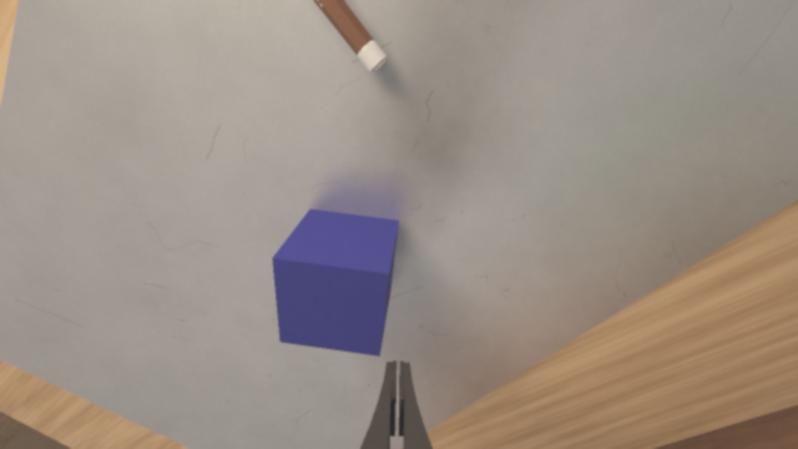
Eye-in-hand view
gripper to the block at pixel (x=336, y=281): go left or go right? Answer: Looks like left.
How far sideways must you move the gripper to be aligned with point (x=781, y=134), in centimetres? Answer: About 16.2 centimetres right, I think.
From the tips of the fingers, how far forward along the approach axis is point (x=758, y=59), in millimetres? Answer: 16 millimetres more.
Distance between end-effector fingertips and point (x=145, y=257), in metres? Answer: 0.172 metres in a straight line.
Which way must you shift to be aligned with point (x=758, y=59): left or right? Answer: Easy: right.
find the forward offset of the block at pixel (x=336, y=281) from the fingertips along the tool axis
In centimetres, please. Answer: The block at pixel (x=336, y=281): 0.7 centimetres.
